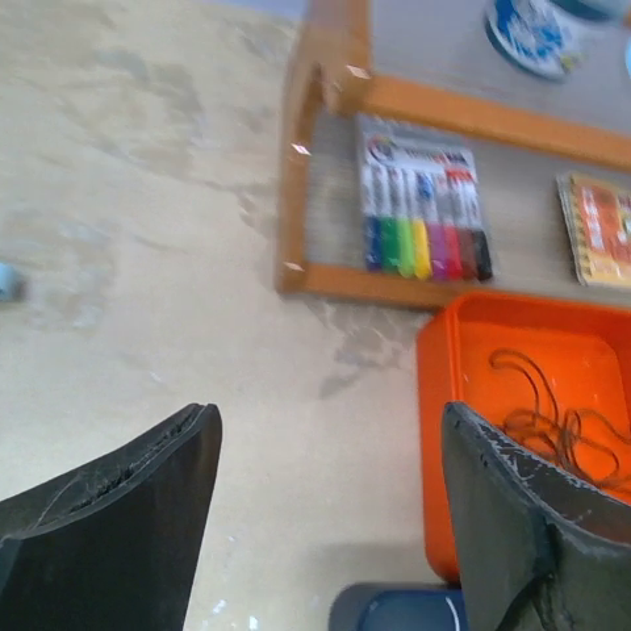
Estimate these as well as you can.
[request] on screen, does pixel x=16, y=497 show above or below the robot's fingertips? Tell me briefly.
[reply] Pixel x=16, y=497 appears below the robot's fingertips in the photo.
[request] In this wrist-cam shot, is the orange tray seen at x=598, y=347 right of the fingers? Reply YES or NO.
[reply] YES.
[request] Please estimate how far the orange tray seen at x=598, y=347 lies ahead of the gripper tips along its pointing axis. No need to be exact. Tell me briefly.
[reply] Roughly 9 in ahead of the tips.
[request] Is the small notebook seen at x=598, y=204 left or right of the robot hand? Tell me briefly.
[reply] Right, no doubt.
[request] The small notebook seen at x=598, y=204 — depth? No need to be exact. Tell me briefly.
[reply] It's 19 in away.
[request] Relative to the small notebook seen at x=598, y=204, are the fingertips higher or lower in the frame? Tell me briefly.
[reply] In the frame, the fingertips appear lower than the small notebook seen at x=598, y=204.
